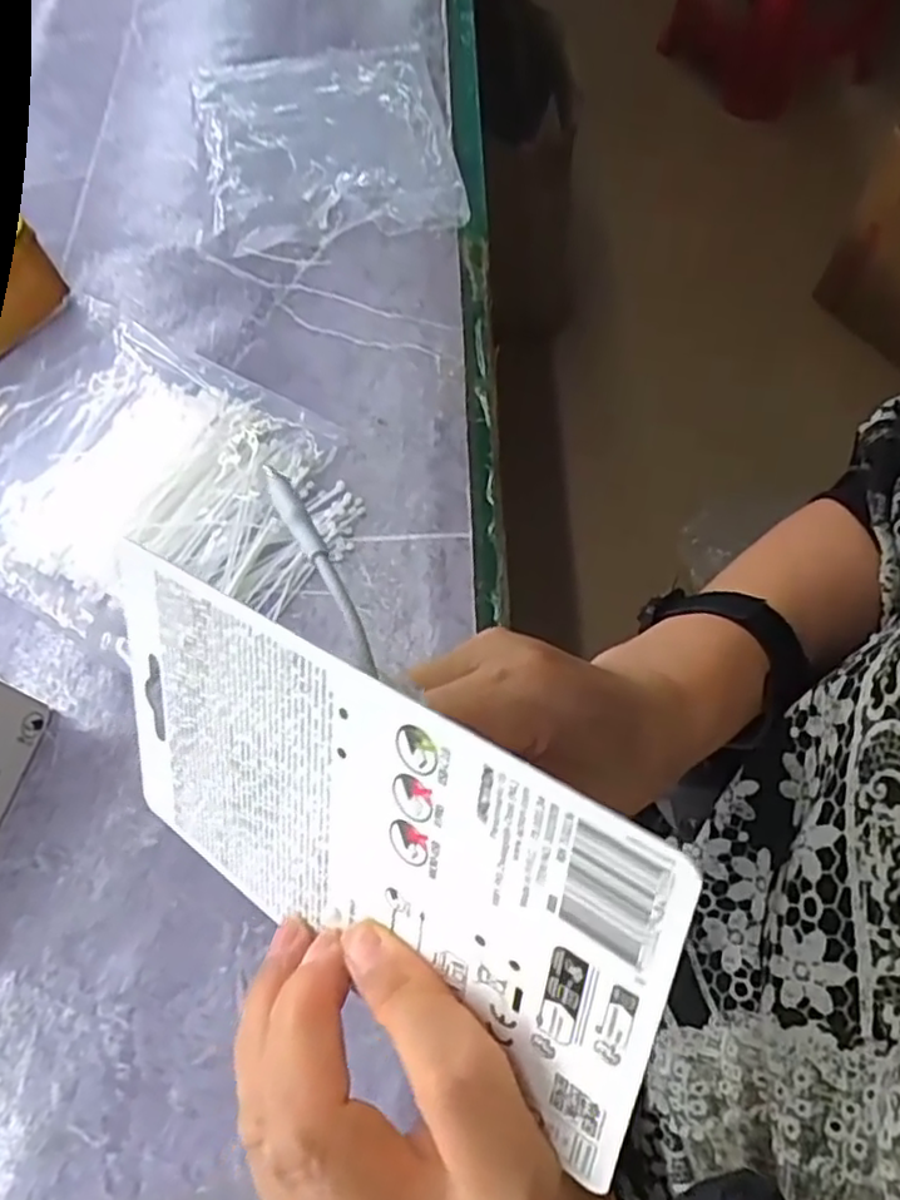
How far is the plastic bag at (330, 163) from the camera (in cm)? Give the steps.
Edges: (207, 171), (449, 133)
True size ≈ 19.7 cm
Size in pixels = √((449 - 207)² + (171 - 133)²) = 245 px
Focal length ≈ 770 px
Distance from the camera = focal length × true size / size in pixels = 770 × 19.7 / 245 = 61.9 cm
